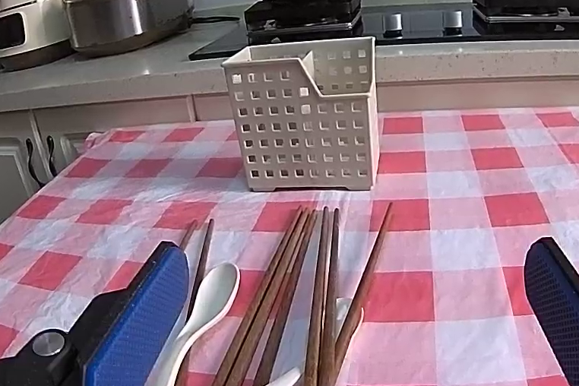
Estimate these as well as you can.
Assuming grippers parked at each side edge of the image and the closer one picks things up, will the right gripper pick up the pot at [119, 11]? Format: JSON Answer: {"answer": "no"}
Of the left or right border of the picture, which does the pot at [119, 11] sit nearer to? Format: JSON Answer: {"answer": "left"}
